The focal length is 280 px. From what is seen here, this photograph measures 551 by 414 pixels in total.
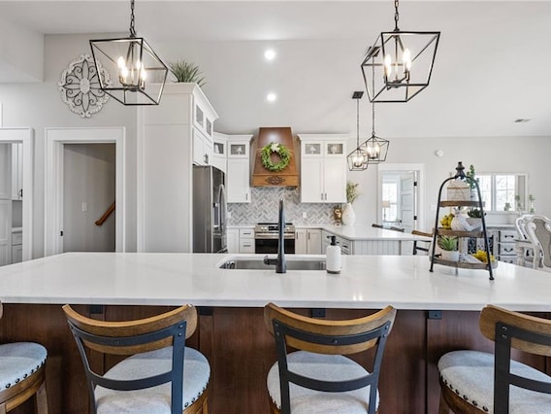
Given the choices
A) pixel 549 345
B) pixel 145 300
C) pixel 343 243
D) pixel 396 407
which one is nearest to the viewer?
pixel 549 345

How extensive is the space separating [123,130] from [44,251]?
1653 mm

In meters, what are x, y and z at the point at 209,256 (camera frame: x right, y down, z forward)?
(-0.52, 0.38, 2.18)

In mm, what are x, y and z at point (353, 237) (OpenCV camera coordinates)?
(900, 354, 3330)

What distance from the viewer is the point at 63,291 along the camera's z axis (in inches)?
48.0

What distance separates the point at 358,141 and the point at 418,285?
4709 millimetres

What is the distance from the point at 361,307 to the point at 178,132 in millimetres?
2860

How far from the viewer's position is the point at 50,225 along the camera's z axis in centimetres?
314

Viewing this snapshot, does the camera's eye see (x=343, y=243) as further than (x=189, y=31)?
Yes

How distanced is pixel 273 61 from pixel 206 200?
2.19 metres

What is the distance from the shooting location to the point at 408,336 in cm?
134

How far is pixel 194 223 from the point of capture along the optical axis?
3.36 metres

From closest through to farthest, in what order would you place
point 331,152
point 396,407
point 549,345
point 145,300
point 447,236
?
point 549,345, point 145,300, point 396,407, point 447,236, point 331,152

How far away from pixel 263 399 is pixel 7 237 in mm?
4531

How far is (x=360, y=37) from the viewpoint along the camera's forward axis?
354cm

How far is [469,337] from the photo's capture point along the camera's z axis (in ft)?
4.36

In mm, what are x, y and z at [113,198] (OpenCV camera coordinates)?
(-2353, -120, 4005)

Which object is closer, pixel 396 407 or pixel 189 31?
pixel 396 407

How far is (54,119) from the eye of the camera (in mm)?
3170

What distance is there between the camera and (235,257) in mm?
2128

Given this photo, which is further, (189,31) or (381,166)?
(381,166)

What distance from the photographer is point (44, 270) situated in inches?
63.0

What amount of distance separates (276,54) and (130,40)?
2715 millimetres
